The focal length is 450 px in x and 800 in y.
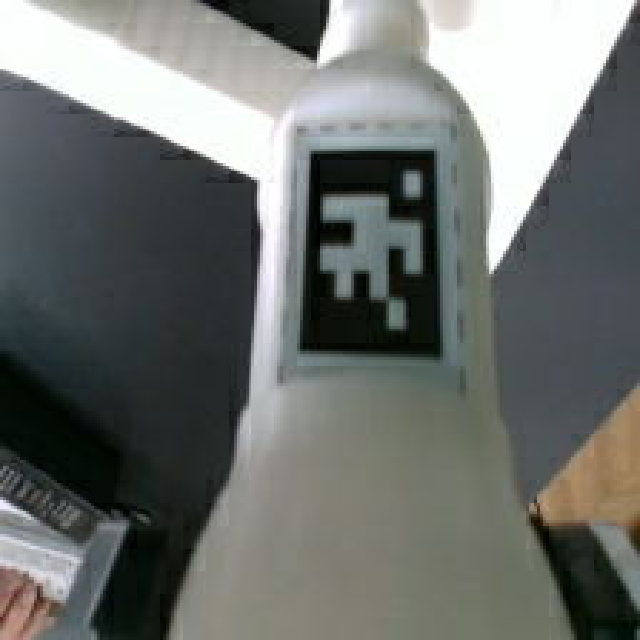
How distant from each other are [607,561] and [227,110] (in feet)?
0.498

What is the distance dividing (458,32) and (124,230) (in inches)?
7.40

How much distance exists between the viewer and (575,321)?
0.907 feet

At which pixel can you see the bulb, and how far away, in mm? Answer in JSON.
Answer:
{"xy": [367, 430], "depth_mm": 66}

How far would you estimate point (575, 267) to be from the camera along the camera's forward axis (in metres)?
0.255

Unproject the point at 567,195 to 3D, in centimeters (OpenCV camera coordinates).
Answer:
(12.5, -3.4, 23.3)

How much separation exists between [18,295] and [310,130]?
279 mm

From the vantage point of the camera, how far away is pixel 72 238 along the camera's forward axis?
263 mm

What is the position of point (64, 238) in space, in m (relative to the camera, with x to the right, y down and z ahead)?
(-0.151, -0.025, 0.263)

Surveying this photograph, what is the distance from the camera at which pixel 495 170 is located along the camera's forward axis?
0.620 feet

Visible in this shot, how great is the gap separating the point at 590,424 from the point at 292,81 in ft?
0.865

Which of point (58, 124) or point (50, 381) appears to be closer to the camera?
point (58, 124)

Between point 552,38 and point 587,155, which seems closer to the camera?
point 552,38

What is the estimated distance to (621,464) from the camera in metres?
1.731

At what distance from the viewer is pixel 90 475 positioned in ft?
1.156

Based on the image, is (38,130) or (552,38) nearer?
(552,38)

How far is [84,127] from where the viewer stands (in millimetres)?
226

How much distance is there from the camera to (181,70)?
0.176 metres
